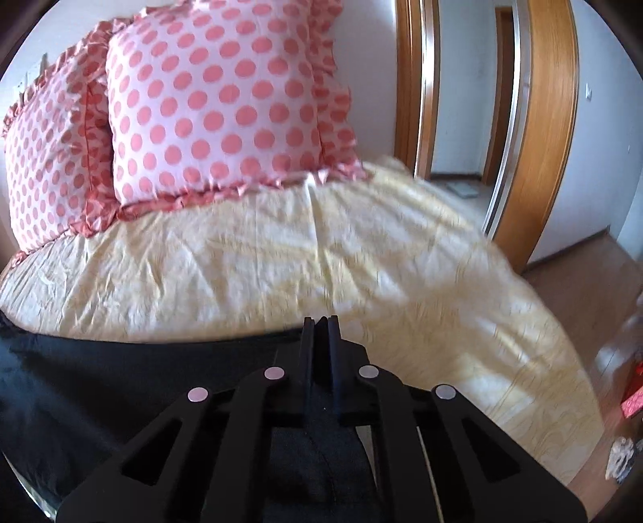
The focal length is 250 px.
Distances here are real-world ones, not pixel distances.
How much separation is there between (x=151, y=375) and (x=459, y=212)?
346 millimetres

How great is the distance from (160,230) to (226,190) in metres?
0.111

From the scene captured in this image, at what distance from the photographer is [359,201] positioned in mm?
295

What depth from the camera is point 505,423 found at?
9.8 cm

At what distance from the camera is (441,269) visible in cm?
20.3

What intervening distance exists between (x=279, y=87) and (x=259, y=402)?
1.143ft

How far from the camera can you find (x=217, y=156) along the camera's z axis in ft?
0.973

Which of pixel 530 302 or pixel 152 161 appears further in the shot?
pixel 152 161

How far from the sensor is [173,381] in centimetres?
12.9

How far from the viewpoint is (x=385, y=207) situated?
282 millimetres

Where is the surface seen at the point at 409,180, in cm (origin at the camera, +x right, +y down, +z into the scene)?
(12.6, -11.7, 32.7)

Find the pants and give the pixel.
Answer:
(119, 387)

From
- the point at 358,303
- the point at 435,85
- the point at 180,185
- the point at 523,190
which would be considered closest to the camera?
the point at 358,303

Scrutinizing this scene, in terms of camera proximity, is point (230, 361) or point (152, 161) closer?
point (230, 361)

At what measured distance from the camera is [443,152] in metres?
1.985

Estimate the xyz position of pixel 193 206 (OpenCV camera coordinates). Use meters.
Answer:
(-0.183, -0.080, 0.317)

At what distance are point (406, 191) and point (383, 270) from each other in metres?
0.155

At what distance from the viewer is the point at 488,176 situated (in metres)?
2.126

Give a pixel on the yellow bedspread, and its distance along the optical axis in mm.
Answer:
(361, 258), 218 mm
